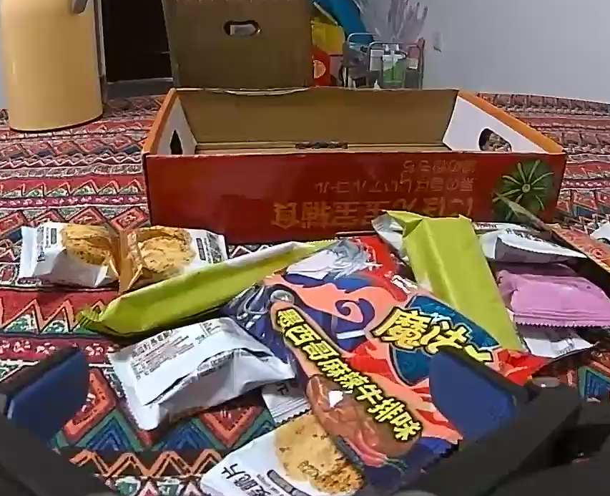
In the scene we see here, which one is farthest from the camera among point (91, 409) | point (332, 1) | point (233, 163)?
point (332, 1)

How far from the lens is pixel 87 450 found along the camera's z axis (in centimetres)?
21.0

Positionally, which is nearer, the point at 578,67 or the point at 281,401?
the point at 281,401

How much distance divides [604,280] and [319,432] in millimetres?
226

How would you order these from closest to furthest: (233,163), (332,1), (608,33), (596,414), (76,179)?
1. (596,414)
2. (233,163)
3. (76,179)
4. (608,33)
5. (332,1)

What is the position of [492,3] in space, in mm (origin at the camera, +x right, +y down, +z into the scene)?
(636, -796, 1565)

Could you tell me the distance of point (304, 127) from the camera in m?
0.579

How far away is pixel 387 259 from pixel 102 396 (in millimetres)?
163

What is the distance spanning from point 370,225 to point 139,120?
1.388 feet

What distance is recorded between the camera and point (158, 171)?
0.349 m

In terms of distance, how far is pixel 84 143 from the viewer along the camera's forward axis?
1.960 ft

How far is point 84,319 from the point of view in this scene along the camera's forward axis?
0.251m

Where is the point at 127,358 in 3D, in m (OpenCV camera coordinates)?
(-0.088, 0.056, 0.254)

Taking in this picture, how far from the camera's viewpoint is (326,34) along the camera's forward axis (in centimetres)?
266.6

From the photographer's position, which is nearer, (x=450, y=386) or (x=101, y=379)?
(x=450, y=386)

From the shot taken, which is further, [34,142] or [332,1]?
[332,1]

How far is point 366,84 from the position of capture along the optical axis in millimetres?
2232

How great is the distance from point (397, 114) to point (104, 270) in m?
0.385

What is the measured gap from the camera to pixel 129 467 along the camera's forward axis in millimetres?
206

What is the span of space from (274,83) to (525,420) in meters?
1.343

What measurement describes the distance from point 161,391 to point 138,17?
4910 millimetres

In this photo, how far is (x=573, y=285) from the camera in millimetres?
280

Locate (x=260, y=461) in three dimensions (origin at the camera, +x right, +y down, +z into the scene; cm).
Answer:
(-1.6, 8.3, 19.7)
